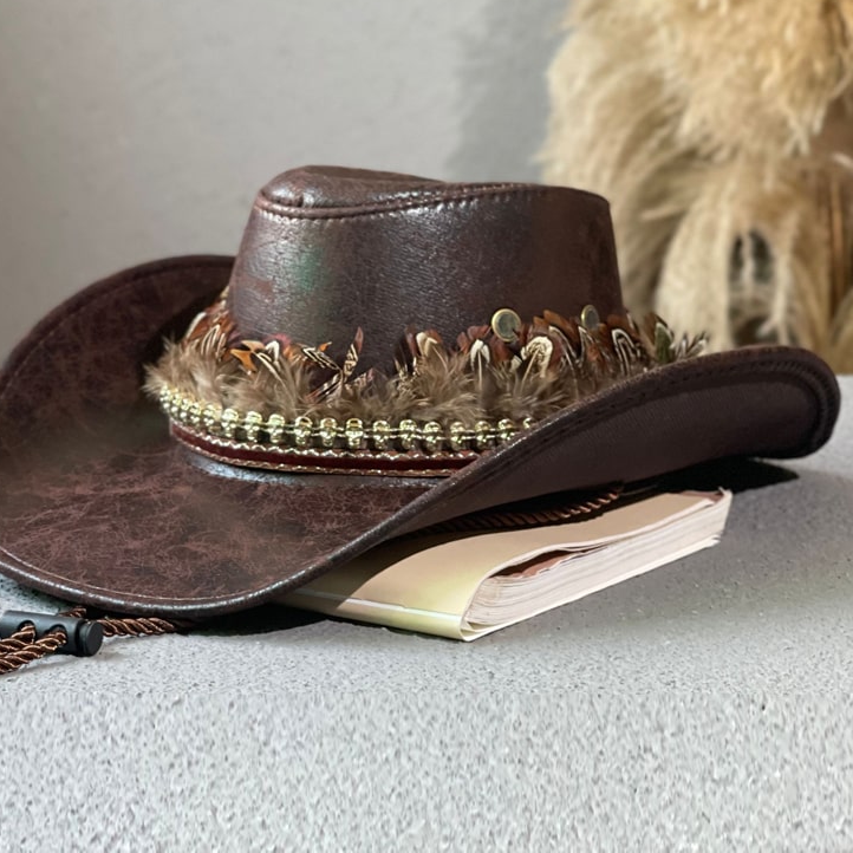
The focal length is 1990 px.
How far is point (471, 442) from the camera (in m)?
0.81
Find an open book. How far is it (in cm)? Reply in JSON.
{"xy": [487, 565], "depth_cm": 75.1}
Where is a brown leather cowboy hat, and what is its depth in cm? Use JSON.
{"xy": [347, 392], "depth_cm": 80.6}
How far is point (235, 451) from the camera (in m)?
0.83
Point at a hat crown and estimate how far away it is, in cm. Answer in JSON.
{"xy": [414, 255], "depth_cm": 80.7}
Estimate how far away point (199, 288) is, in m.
0.99
